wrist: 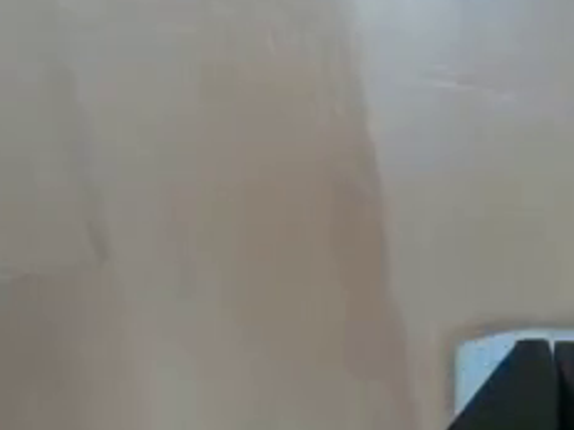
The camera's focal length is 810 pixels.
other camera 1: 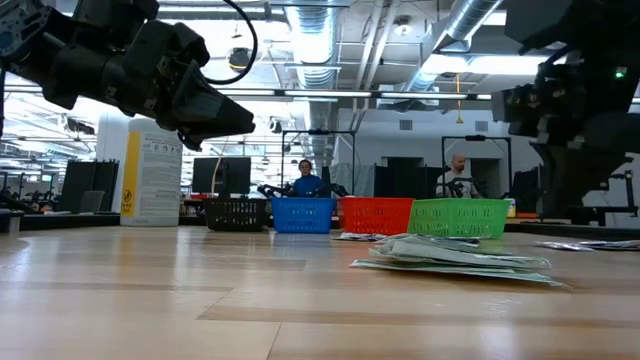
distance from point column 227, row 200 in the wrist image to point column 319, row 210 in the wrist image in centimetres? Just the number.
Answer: 1.5
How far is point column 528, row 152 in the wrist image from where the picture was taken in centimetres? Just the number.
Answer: 14.0
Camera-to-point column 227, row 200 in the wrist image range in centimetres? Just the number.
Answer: 13.8
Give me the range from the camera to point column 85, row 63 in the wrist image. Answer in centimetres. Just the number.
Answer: 13.4
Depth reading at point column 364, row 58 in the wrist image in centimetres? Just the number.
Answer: 13.6
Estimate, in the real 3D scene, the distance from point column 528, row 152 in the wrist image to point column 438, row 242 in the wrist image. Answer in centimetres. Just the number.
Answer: 2.3
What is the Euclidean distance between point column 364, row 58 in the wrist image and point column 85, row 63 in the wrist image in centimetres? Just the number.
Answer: 4.3
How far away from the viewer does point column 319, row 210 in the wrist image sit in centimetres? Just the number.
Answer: 13.9
